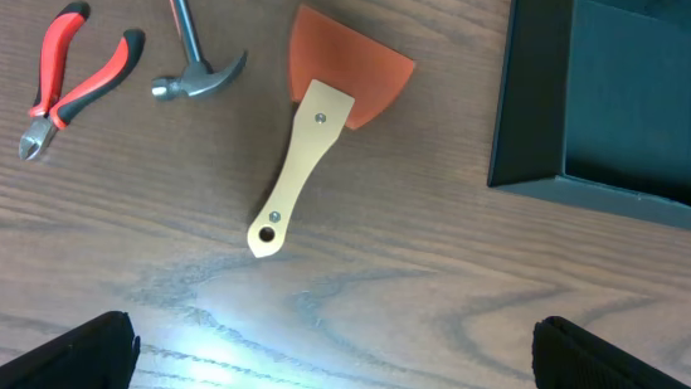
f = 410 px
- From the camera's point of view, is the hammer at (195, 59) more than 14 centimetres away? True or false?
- true
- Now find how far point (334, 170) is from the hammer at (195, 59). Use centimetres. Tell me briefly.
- Roughly 12.4 centimetres.
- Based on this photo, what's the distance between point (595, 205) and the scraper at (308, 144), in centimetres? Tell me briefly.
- Approximately 21.7 centimetres.
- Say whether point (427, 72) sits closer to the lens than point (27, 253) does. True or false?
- false
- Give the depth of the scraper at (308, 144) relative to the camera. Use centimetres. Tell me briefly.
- Roughly 28.3 centimetres from the viewpoint.
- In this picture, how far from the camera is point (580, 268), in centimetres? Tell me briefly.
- I'd say 32.8 centimetres.
